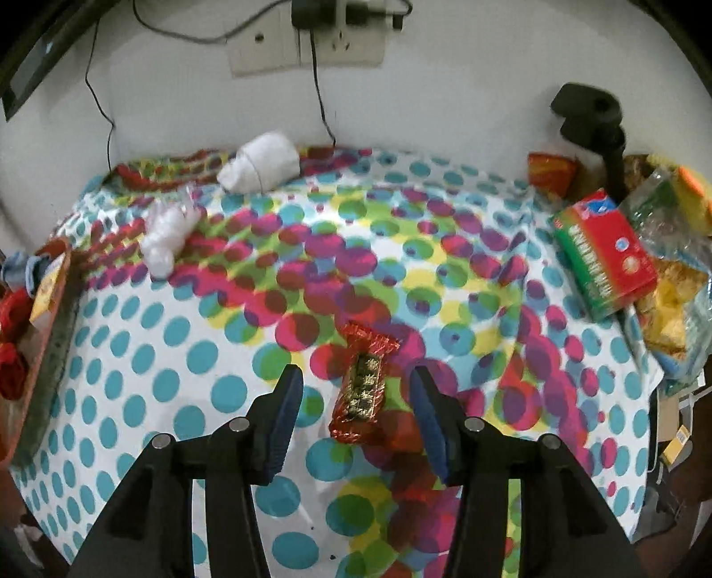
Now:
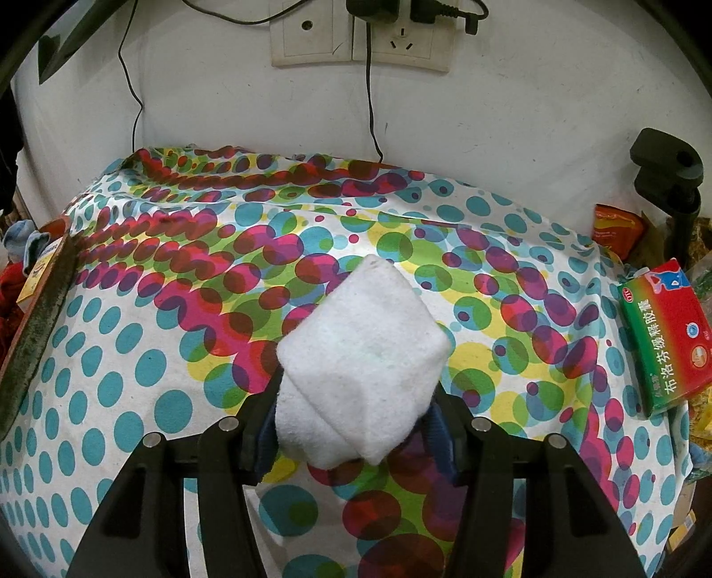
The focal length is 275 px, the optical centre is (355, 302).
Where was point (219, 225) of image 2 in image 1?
[209, 214]
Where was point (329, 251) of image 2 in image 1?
[303, 220]
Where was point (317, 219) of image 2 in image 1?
[289, 198]
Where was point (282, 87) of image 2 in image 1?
[243, 93]
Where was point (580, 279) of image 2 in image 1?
[513, 216]
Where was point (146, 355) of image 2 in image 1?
[170, 323]
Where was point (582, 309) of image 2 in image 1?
[513, 237]
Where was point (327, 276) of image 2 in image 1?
[303, 238]
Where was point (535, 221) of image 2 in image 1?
[472, 174]
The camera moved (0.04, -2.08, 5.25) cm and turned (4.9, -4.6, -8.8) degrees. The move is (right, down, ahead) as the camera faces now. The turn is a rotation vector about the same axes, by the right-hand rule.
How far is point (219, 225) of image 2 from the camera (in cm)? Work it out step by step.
Same point in image 1: (209, 214)
Lens distortion: too large to triangulate
Estimated depth ≈ 19.7 cm
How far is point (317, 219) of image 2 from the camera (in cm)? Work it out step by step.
Same point in image 1: (289, 198)
Lens distortion: too large to triangulate
Estimated depth ≈ 18.8 cm
